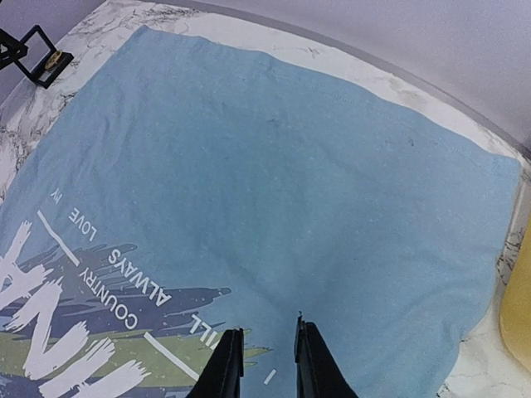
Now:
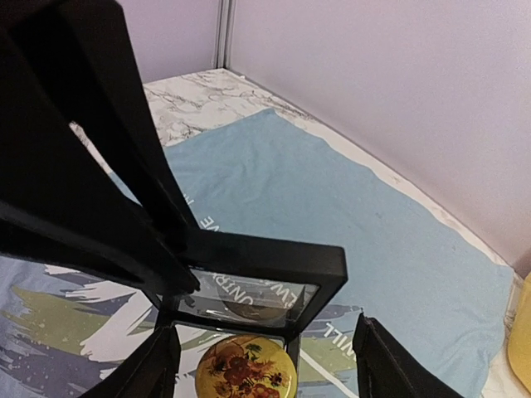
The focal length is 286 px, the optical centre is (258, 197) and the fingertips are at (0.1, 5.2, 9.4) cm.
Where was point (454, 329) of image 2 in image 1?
[400, 294]
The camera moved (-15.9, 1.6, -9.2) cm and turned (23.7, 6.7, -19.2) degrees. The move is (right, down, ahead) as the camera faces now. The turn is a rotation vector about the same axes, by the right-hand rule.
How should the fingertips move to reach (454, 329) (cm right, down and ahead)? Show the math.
Same point in image 1: (400, 294)
Lens distortion: too large to triangulate
Depth ≈ 22.2 cm
Right of the camera ≈ 19.9 cm
Down from the camera ≈ 13.5 cm
Offset = (right, down, depth) − fingertips = (19.9, 13.5, 22.2) − (0.1, 5.2, 9.4) = (19.8, 8.3, 12.8) cm
Between the fingers? no
